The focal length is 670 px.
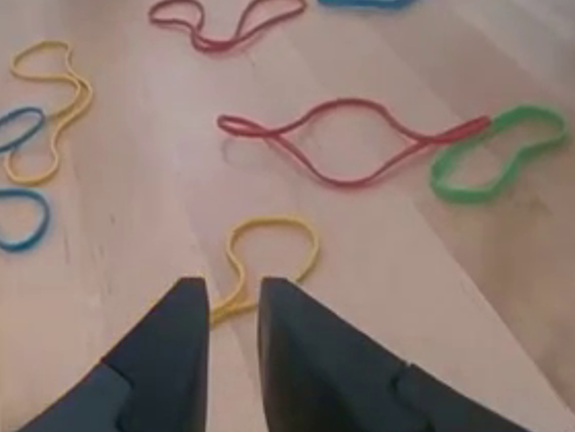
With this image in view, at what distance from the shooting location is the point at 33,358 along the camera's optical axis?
0.828ft

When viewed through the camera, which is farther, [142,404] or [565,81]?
[565,81]

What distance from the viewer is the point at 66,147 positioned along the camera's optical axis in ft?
1.125

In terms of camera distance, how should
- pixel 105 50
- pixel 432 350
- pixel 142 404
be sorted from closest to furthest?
pixel 142 404, pixel 432 350, pixel 105 50

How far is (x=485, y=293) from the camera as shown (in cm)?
26.9

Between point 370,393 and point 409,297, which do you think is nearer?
point 370,393

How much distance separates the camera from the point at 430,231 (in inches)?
11.47

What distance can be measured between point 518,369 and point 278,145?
0.491 ft

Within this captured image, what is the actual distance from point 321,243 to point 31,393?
0.132 m

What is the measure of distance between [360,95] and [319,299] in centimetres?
13.2

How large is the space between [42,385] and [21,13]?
31.1 centimetres

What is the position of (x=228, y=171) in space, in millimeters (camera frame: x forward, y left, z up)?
(323, 29, 21)

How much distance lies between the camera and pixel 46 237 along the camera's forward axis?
298 mm

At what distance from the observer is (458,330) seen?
10.13 inches

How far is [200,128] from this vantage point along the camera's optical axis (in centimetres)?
34.7

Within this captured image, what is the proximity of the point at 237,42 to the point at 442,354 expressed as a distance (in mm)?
232

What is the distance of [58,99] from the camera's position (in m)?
0.373

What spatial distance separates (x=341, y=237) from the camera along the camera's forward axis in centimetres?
29.1

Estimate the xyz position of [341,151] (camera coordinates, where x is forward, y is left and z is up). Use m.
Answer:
(0.329, -0.025, 0.031)

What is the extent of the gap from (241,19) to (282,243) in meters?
0.189

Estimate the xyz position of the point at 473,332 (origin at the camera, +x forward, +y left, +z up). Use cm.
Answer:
(25.7, -6.5, -4.2)

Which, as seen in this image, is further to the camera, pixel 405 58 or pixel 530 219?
pixel 405 58

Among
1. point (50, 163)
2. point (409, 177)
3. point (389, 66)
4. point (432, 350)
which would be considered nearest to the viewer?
point (432, 350)
